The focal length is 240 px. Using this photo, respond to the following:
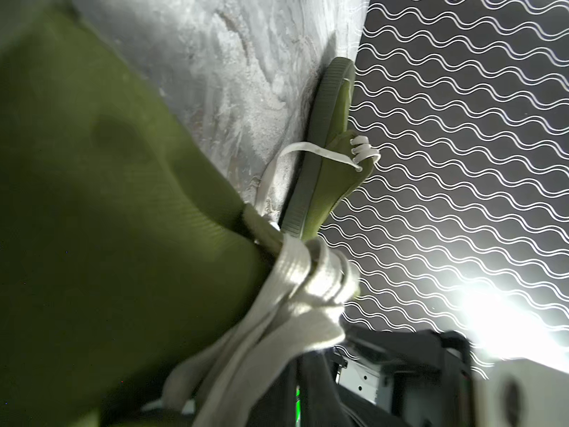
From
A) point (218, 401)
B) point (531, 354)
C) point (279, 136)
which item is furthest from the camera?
point (531, 354)

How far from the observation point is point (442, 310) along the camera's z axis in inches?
25.36

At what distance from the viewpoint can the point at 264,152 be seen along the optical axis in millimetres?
213

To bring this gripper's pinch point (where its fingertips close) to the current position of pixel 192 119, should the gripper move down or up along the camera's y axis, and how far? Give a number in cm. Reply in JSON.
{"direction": "up", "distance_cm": 9.1}

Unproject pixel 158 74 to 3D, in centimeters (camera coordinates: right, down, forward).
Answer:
(-5.0, -5.2, 9.7)

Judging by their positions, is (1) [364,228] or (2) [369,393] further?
(1) [364,228]

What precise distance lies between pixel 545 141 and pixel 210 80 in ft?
2.367

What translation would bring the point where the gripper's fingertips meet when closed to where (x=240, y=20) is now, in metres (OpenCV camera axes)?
(-0.031, -0.147, 0.034)

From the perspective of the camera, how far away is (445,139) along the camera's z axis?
55.1 centimetres

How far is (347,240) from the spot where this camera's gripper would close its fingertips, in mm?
626

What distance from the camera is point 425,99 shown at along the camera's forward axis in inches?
21.53

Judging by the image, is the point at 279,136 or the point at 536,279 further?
the point at 536,279

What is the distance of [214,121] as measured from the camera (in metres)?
0.137

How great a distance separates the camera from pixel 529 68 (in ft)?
1.536

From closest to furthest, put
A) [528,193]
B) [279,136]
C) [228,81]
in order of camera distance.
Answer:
[228,81], [279,136], [528,193]

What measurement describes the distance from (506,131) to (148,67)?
2.323 feet

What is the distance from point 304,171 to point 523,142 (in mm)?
558

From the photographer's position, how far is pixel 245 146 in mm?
180

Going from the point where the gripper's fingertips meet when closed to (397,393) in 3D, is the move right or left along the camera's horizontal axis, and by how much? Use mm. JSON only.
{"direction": "right", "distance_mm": 24}

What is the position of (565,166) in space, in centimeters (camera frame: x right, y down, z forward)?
(62.3, -9.6, 48.4)

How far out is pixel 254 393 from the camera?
0.072 metres

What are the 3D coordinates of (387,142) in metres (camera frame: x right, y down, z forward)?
(0.268, -0.175, 0.598)

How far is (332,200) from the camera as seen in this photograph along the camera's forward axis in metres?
0.292

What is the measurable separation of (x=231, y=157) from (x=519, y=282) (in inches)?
30.09

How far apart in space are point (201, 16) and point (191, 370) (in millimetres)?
132

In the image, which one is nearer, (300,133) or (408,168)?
(300,133)

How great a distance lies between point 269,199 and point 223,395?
0.659 ft
